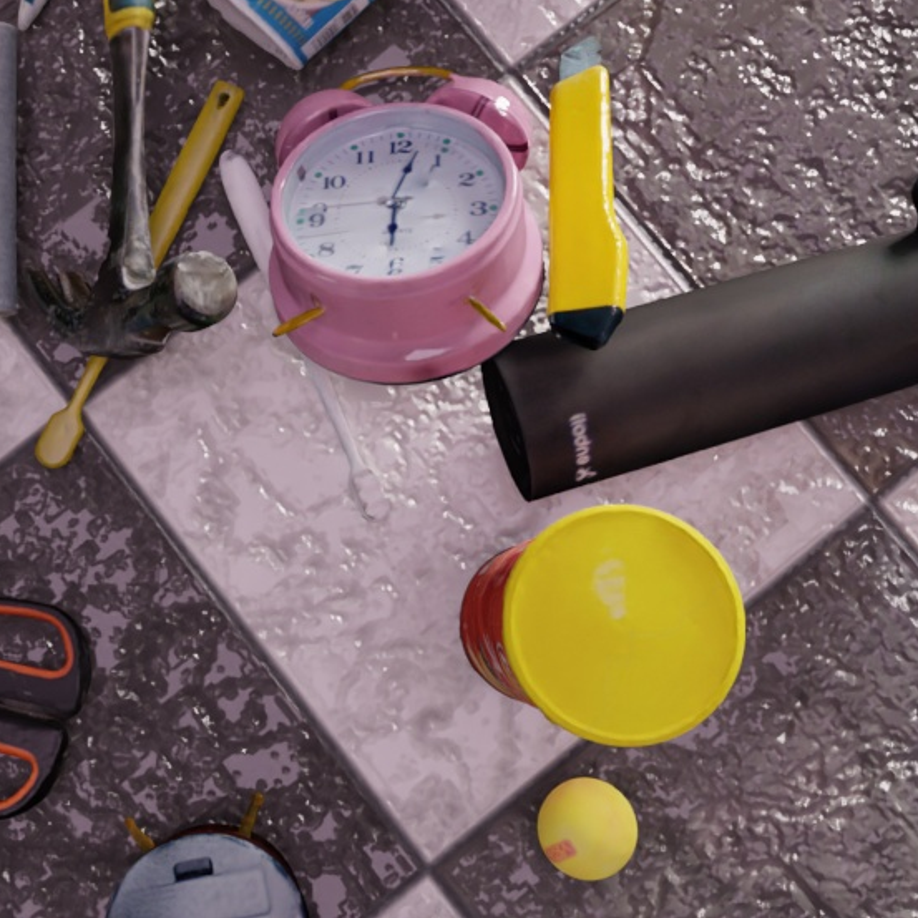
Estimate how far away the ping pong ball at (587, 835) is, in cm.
62.6
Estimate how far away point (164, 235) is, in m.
0.671
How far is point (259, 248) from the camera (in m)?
0.665
